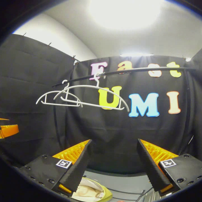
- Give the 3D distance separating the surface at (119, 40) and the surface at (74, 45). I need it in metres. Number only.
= 1.088
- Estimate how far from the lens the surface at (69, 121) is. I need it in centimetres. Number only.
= 128.4
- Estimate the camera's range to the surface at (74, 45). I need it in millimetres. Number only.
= 1700
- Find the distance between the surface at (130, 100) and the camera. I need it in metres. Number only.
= 0.980
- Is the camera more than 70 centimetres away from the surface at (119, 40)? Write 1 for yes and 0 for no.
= 1
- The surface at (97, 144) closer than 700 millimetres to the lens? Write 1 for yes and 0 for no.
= 0
